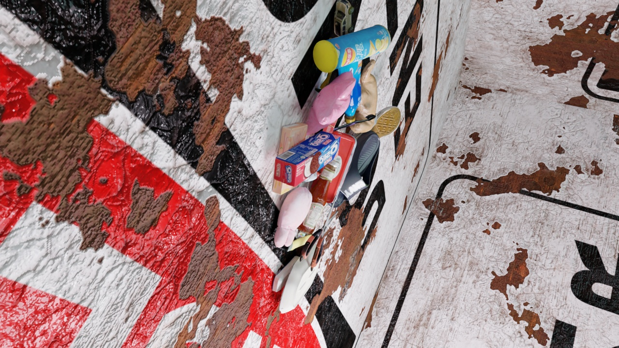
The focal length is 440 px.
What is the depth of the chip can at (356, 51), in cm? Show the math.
Edge pixels: (313, 59), (390, 37)
Real span across the view: about 18.8 cm
Apparent span = sqrt((390 - 313)^2 + (59 - 37)^2) = 80 px
Depth = focal length * real span / apparent span = 440 * 18.8 / 80 = 103.4 cm
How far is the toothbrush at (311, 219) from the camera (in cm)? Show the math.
Edge pixels: (318, 203), (301, 237)
Real span across the view: about 11.3 cm
Apparent span = sqrt((318 - 301)^2 + (237 - 203)^2) = 38 px
Depth = focal length * real span / apparent span = 440 * 11.3 / 38 = 130.8 cm
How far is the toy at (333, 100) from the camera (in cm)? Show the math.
Edge pixels: (355, 79), (306, 138)
Real span across the view: about 17.9 cm
Apparent span = sqrt((355 - 306)^2 + (138 - 79)^2) = 77 px
Depth = focal length * real span / apparent span = 440 * 17.9 / 77 = 102.3 cm
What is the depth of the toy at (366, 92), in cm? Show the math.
Edge pixels: (373, 59), (358, 133)
Real span across the view: about 22.3 cm
Apparent span = sqrt((373 - 358)^2 + (133 - 59)^2) = 76 px
Depth = focal length * real span / apparent span = 440 * 22.3 / 76 = 129.1 cm
